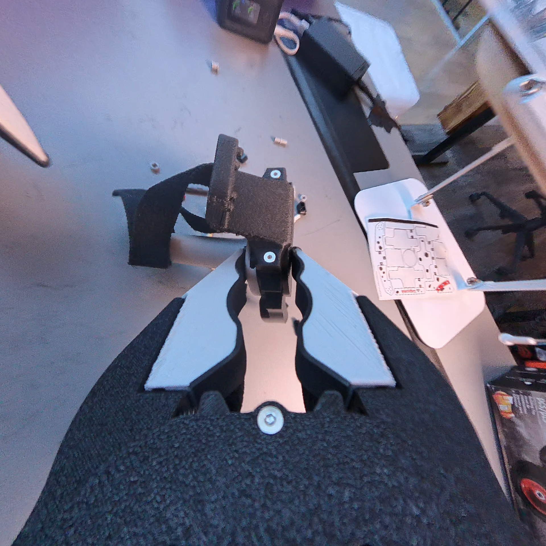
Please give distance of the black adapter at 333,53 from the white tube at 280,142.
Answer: 18.6 centimetres
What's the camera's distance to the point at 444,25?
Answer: 269.0 centimetres
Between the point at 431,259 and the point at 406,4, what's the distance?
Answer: 375.1 centimetres
